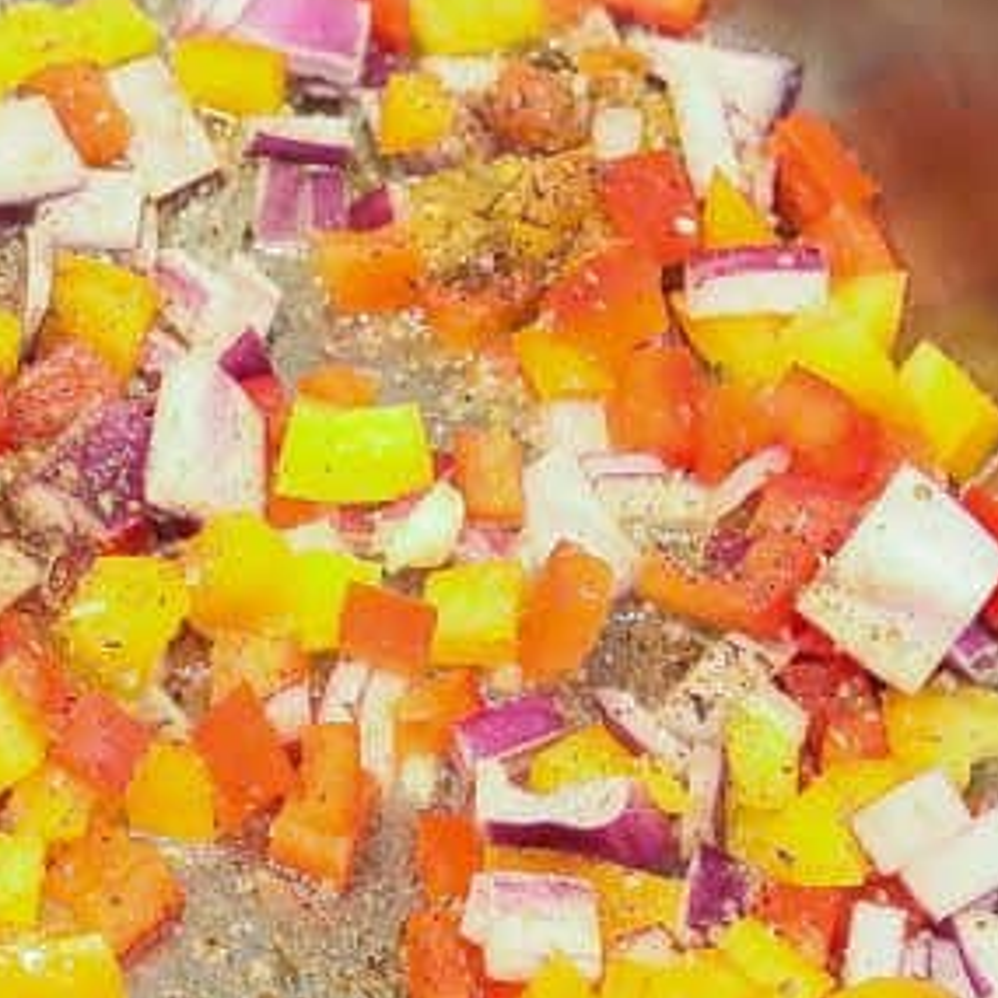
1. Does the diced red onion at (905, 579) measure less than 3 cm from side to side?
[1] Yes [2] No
[1] Yes
